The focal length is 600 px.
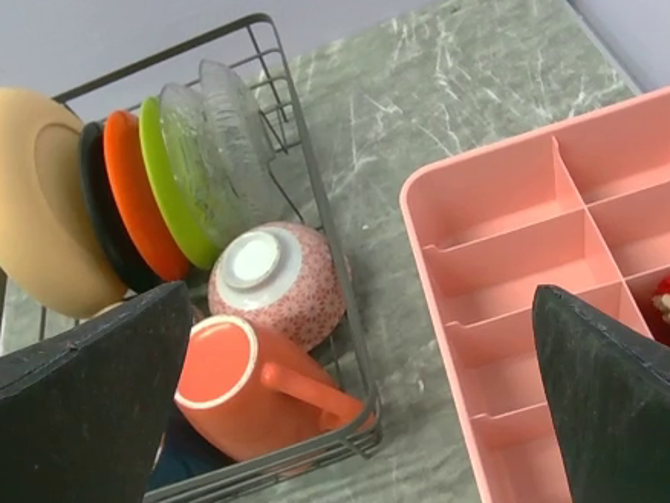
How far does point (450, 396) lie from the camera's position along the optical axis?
0.42 meters

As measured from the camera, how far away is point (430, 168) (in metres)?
0.43

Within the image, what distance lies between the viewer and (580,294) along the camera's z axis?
36.7cm

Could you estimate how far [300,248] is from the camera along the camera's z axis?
0.45 meters

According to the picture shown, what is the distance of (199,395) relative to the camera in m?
0.34

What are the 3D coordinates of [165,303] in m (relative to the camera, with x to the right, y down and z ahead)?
(-0.038, 0.012, 0.139)

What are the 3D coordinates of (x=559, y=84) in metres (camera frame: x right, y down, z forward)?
(0.210, -0.156, 0.543)

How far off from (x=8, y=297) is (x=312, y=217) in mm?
325

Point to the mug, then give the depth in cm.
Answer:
[253,389], 33.9 cm

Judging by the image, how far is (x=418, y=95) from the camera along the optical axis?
59.4cm

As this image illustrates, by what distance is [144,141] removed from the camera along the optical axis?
447 mm

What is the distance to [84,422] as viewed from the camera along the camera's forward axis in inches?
4.08

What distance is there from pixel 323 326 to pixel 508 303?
0.14 m

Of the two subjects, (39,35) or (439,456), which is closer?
(439,456)

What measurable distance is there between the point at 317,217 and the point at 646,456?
0.47 meters

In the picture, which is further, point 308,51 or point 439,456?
point 308,51

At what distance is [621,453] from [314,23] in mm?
649

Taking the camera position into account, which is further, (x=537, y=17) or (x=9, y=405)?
(x=537, y=17)
